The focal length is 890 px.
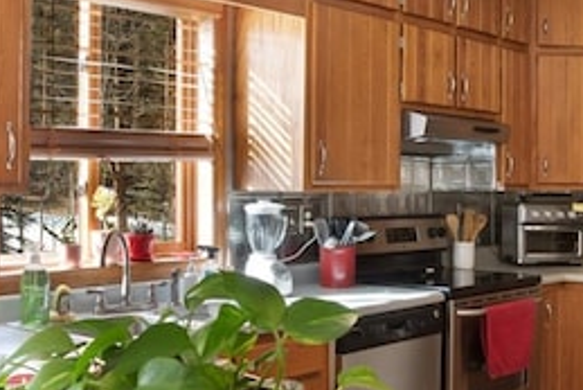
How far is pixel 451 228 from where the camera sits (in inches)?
175

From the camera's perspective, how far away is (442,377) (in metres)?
3.59

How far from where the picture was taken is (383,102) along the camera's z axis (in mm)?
3868

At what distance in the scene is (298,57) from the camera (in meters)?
3.54

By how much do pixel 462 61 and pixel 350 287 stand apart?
4.09ft

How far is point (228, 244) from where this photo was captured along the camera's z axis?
12.0 feet

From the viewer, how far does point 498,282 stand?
3878 mm

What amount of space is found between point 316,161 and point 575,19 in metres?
1.85

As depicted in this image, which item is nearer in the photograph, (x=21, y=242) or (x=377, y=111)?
(x=21, y=242)

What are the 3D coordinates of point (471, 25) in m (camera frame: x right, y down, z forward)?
(0.86, -0.81, 4.27)

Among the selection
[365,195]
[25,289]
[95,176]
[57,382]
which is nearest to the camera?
[57,382]

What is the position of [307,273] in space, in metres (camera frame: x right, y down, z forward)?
(0.07, 0.34, 3.92)

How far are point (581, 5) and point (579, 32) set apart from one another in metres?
0.14

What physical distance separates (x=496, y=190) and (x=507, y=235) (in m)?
0.27

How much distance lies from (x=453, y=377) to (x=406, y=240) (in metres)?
0.85

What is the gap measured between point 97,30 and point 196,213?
0.77m

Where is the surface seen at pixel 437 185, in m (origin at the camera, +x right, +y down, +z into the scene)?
(0.75, -0.05, 4.54)

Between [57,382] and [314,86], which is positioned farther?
[314,86]

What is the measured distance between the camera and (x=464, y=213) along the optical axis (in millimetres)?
4528

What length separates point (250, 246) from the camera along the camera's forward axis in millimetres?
3667

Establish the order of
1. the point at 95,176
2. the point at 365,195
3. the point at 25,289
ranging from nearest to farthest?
the point at 25,289, the point at 95,176, the point at 365,195

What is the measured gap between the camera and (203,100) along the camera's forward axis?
367 cm
